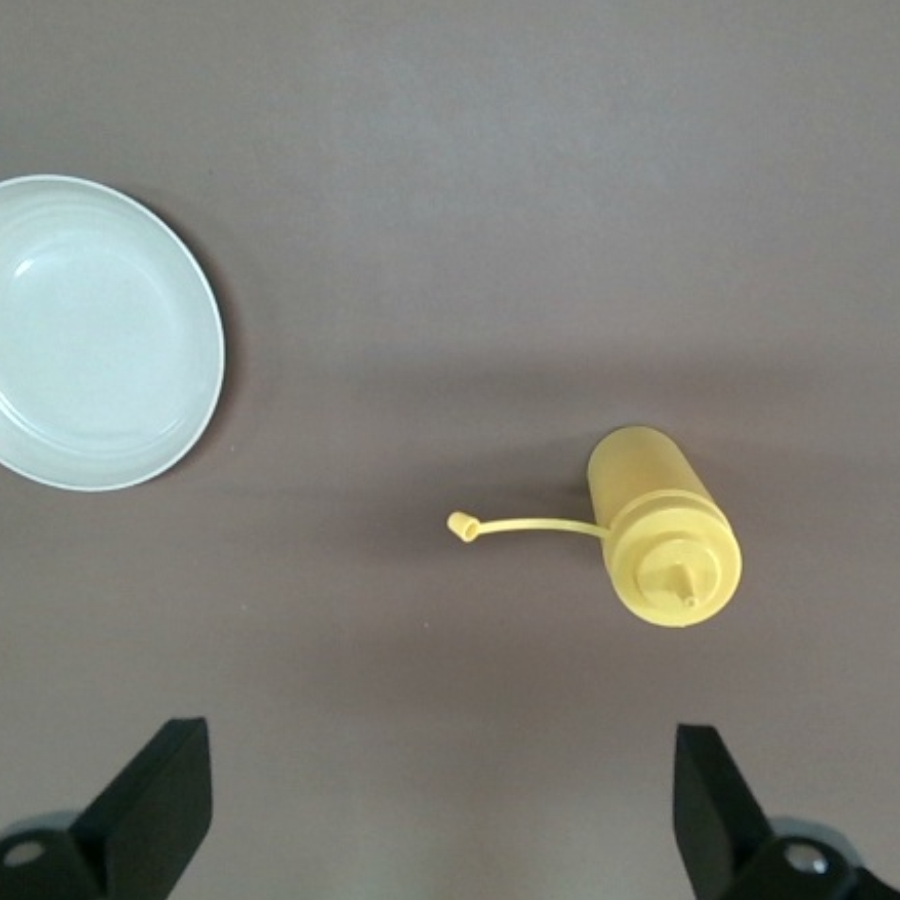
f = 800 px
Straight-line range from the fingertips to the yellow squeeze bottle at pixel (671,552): 0.20 metres.
